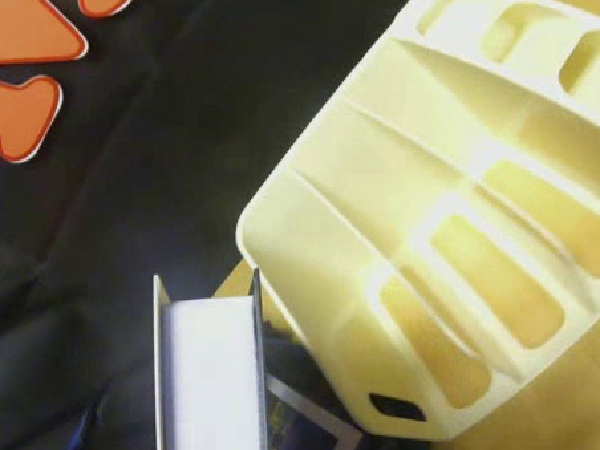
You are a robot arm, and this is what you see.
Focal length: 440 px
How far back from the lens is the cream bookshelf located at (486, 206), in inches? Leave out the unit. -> 16.4
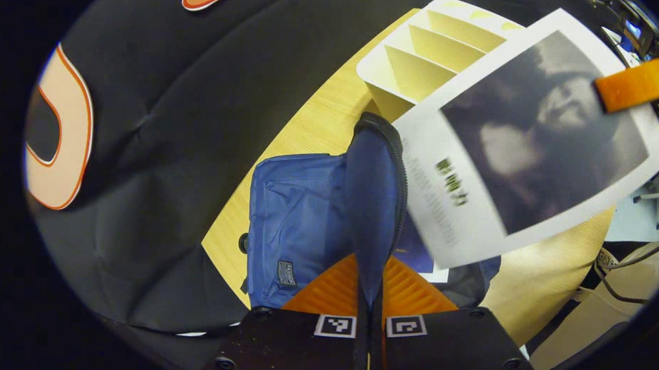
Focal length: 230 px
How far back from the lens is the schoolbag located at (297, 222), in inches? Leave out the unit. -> 14.7
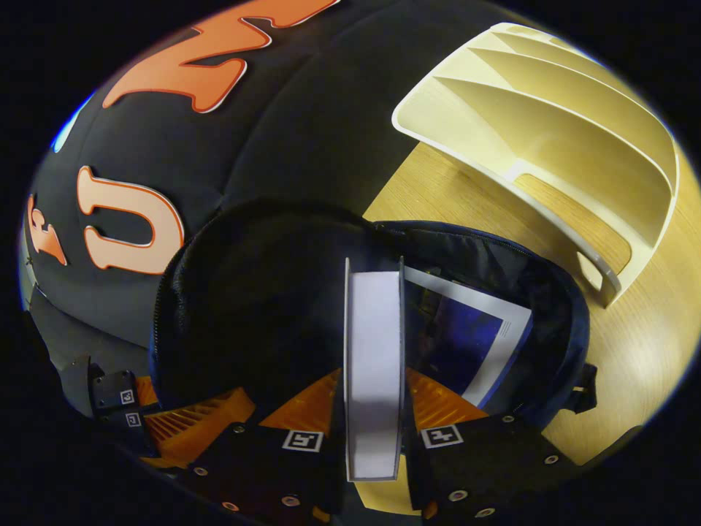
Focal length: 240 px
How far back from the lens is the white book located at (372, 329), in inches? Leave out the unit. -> 4.9
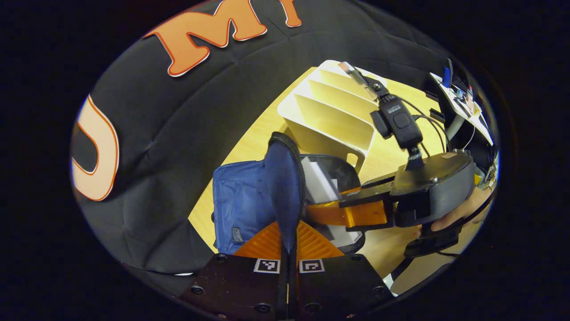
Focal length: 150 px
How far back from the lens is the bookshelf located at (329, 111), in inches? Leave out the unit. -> 13.6
